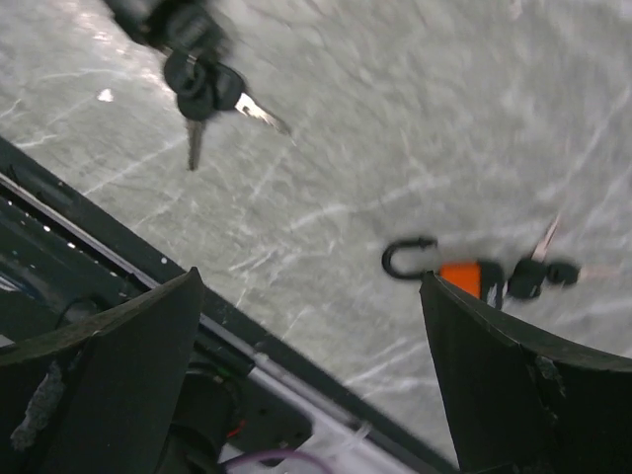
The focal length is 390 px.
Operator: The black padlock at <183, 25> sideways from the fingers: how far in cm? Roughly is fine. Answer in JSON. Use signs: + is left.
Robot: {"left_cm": 8}
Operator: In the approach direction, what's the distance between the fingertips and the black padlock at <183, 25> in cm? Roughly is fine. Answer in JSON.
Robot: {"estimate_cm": 15}
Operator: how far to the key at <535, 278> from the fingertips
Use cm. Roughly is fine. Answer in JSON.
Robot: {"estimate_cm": 20}
